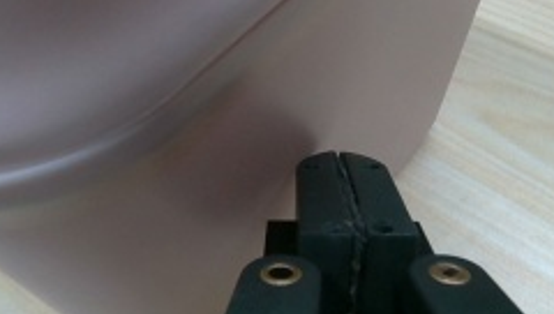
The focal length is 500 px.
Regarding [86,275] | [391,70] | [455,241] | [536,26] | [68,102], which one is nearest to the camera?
[68,102]

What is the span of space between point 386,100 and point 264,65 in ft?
0.23

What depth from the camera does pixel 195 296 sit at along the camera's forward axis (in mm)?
111

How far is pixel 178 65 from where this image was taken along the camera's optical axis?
67mm

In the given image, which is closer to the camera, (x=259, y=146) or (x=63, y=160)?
(x=63, y=160)

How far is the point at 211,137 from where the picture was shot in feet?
0.26

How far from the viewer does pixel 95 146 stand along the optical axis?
0.218 feet

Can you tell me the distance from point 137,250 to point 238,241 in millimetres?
26

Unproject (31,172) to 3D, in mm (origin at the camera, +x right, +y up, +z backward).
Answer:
(-32, -2, -66)

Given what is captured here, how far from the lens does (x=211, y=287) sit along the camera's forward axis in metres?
0.11

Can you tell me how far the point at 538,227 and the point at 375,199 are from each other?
12.3 cm

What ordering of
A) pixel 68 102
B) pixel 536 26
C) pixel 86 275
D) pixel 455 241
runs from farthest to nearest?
1. pixel 536 26
2. pixel 455 241
3. pixel 86 275
4. pixel 68 102

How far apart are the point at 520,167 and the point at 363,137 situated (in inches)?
3.53

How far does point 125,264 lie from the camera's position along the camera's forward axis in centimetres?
8.8

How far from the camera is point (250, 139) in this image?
8.6 cm

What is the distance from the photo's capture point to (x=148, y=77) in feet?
0.21

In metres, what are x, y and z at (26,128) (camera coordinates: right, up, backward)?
(-0.032, 0.004, -0.064)

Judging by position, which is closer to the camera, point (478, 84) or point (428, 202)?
point (428, 202)

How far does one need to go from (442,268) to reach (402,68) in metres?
0.07

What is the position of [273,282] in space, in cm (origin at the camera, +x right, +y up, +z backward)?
(0.0, -1.7, -6.9)

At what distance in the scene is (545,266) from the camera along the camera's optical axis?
0.17m

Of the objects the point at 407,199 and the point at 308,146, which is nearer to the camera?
the point at 308,146

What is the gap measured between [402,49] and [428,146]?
9.1 centimetres
